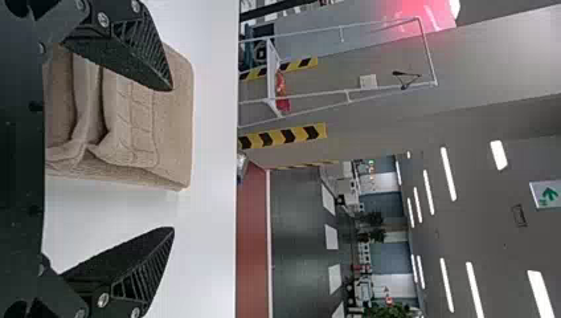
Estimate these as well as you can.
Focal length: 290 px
the towel at (173,125) depth value (m) ... 0.36
farther of the spot at pixel (78,253) and the spot at pixel (393,190) ... spot at pixel (393,190)
3D dist the spot at pixel (393,190) to the towel at (173,125) (m) ... 14.88
the spot at pixel (78,253) / the spot at pixel (543,106) distance (m) ... 2.61
depth to the spot at pixel (527,268) (m) ... 3.32
more remote of the spot at pixel (385,281) and the spot at pixel (441,86) ... spot at pixel (385,281)
the spot at pixel (240,256) depth from viewpoint (m) ... 2.51
